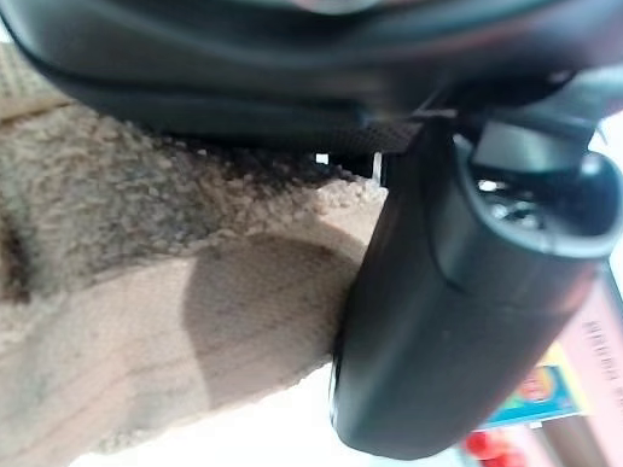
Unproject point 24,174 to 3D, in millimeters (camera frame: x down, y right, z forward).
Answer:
(-12, -57, 73)

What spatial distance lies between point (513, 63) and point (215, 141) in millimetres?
50

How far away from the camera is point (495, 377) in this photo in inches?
2.39

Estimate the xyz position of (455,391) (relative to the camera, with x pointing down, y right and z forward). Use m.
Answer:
(0.028, 0.025, 0.063)

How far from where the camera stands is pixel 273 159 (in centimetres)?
7.5

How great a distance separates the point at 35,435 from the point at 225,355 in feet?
0.121

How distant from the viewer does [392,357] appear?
6.4cm

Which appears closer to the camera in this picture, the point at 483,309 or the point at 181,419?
the point at 483,309

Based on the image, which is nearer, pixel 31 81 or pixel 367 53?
pixel 367 53

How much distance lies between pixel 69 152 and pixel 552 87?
8.3 cm

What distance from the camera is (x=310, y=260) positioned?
0.075 meters

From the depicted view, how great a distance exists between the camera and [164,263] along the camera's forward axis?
0.226 ft

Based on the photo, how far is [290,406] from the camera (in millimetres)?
95

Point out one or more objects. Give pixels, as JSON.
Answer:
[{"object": "brown cloth", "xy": [87, 332]}]

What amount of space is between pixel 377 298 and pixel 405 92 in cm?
3.5

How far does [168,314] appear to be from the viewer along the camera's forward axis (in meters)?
0.072

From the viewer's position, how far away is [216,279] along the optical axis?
7.1cm
